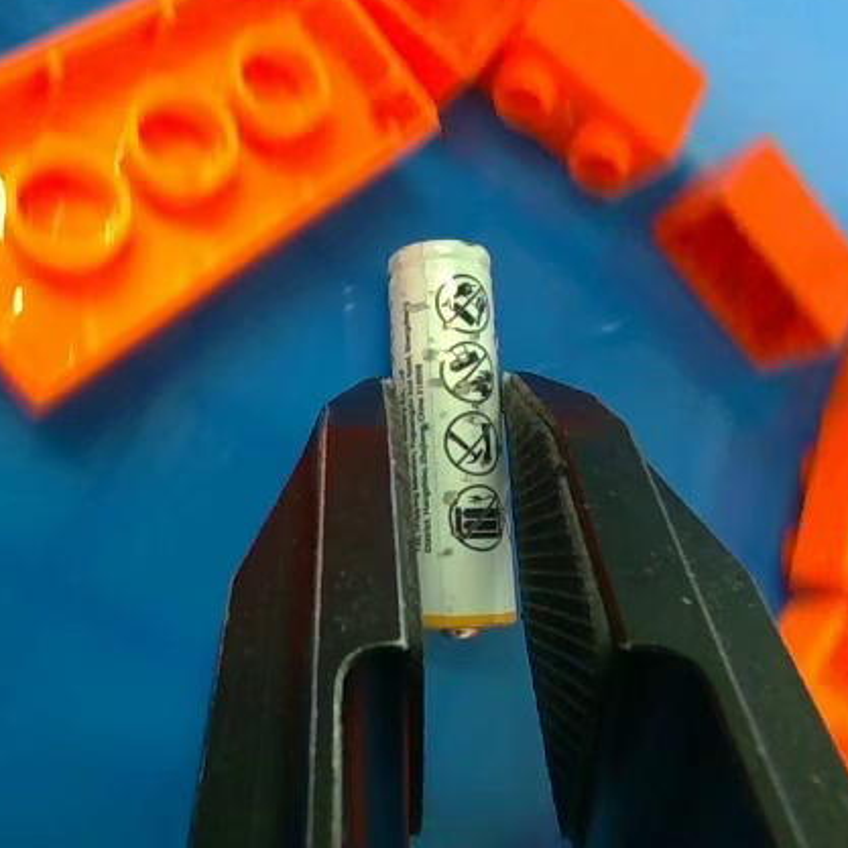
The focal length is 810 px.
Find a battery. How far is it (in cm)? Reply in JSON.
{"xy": [438, 279], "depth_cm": 10.6}
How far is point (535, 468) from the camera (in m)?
0.083
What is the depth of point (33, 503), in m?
0.094
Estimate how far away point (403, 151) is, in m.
0.122
